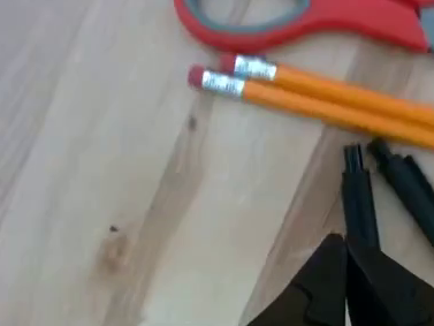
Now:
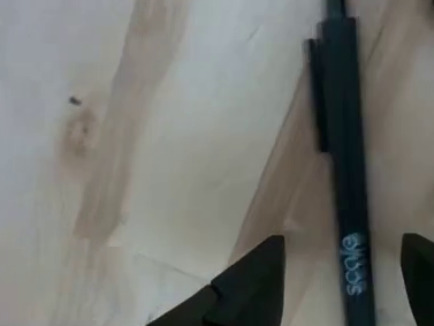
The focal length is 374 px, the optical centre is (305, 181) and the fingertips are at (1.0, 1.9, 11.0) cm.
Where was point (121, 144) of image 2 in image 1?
[147, 261]
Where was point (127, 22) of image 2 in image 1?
[160, 175]
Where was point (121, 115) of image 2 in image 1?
[150, 240]
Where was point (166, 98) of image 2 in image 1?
[186, 227]
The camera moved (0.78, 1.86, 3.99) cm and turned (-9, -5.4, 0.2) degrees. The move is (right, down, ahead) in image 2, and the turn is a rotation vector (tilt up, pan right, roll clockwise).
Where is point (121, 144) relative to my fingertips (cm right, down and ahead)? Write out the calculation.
Match in image 1: (147, 261)
Lens distortion: small
Without the rotation = (147, 261) rotated by (9, 5.4, -0.2) degrees = (190, 200)
Disparity in x = 190 - 121 = 69 px
Pixels from centre = 190 - 305 = -115 px
Depth = (focal length * move right - pixels from centre * move ahead) / disparity = (374 * 0.78 - (-115) * 3.99) / 69 = (291.72 - (-458.85)) / 69 = 750.57 / 69 = 10.9 cm
Right of the camera = (x - centre x) * depth / focal length = (121 - 305) * 10.9 / 374 = -5.4 cm
Down from the camera = (y - centre y) * depth / focal length = (144 - 181) * 10.9 / 374 = -1.1 cm
From the fingertips = (right, down, depth) - fingertips = (-5.4, -1.1, 10.9) - (1.0, 1.9, 11.0) = (-6.4, -3.0, -0.1) cm
Between the fingers? no
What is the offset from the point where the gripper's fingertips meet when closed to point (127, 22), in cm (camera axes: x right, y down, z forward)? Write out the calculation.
Match in image 1: (160, 175)
Lens distortion: small
Without the rotation = (160, 175) rotated by (9, 5.4, -0.2) degrees = (197, 117)
Disparity in y = 117 - 22 = 95 px
Pixels from centre = 117 - 181 = -64 px
Depth = (focal length * move down - pixels from centre * move ahead) / disparity = (374 * 1.86 - (-64) * 3.99) / 95 = (695.64 - (-255.36)) / 95 = 951 / 95 = 10.0 cm
Right of the camera = (x - centre x) * depth / focal length = (127 - 305) * 10.0 / 374 = -4.8 cm
Down from the camera = (y - centre y) * depth / focal length = (22 - 181) * 10.0 / 374 = -4.3 cm
From the fingertips = (right, down, depth) - fingertips = (-4.8, -4.3, 10.0) - (1.0, 1.9, 11.0) = (-5.8, -6.2, -1.0) cm
Between the fingers? no
